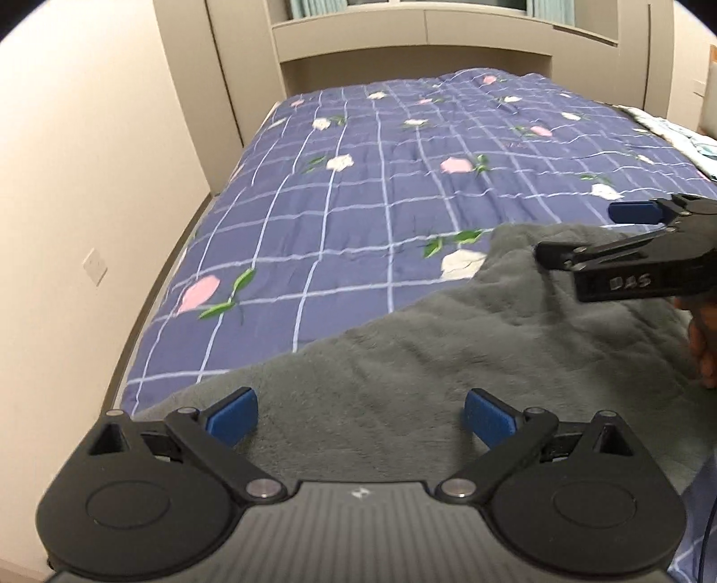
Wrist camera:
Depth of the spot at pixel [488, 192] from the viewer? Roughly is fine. 0.35 m.
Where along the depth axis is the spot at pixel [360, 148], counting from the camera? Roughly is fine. 0.48 m.
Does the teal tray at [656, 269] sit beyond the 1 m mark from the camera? Not visible.
